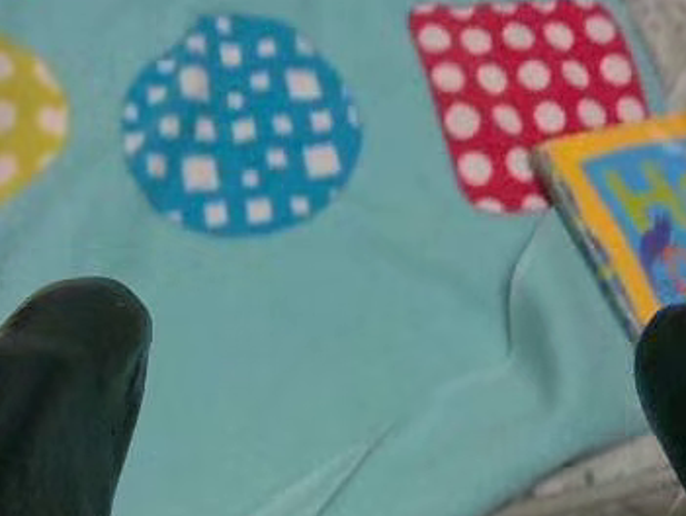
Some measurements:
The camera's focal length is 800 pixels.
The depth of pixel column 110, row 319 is 3.5 inches.
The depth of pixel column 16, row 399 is 2.7 inches.
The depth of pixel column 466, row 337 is 14.5 inches.
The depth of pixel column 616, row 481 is 14.1 inches.
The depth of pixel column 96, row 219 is 14.5 inches.
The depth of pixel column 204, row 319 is 14.0 inches.
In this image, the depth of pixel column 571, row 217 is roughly 16.1 inches.
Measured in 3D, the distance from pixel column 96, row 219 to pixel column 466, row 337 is 7.1 inches.
